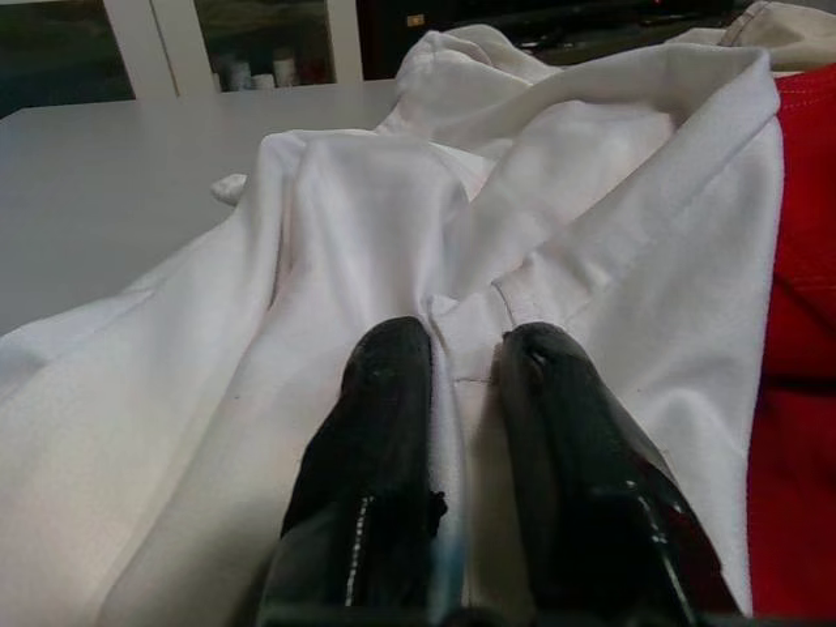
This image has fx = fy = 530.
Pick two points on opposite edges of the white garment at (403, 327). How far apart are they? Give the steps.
Physical size ~ 14.8 cm
Endpoints: (24, 327), (763, 327)
Size in the image = 763 - 24 = 739 px
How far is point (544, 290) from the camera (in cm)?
11.6
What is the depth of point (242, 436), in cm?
9.2
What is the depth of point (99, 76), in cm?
86.0
